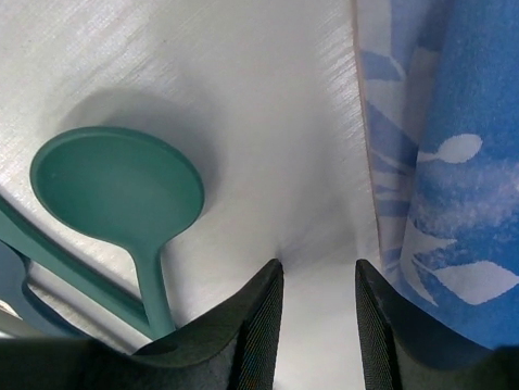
Compared with the fingertips, the blue cloth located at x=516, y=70 sits off to the side by 1.8in right.
Measured at the fingertips, my distance to the teal spoon located at x=123, y=188 is 2.6in.
